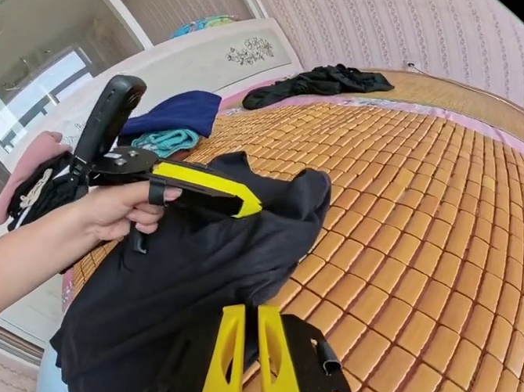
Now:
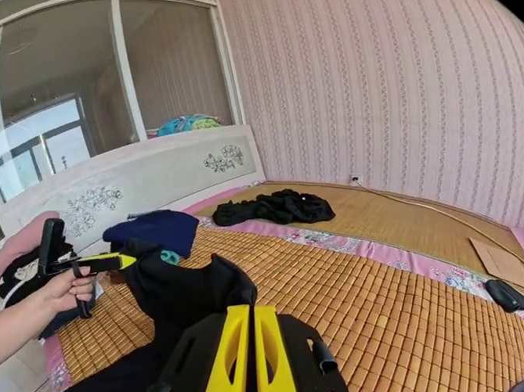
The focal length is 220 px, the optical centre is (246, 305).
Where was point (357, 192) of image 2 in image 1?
[416, 76]
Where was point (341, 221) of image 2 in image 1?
[404, 92]
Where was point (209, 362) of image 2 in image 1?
on the gripper
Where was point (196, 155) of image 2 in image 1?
[215, 51]
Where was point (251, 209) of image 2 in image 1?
[287, 86]
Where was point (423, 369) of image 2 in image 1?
out of view
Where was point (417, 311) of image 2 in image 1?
out of view
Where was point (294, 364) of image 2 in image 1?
on the gripper
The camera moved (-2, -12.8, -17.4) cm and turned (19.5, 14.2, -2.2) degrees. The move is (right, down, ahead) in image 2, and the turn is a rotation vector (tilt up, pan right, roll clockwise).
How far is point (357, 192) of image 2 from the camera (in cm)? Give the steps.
In image 1: (416, 76)
Lens distortion: too large to triangulate
Depth: about 125.9 cm
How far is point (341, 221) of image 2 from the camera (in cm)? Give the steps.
In image 1: (404, 92)
Lens distortion: too large to triangulate
Depth: about 94.1 cm
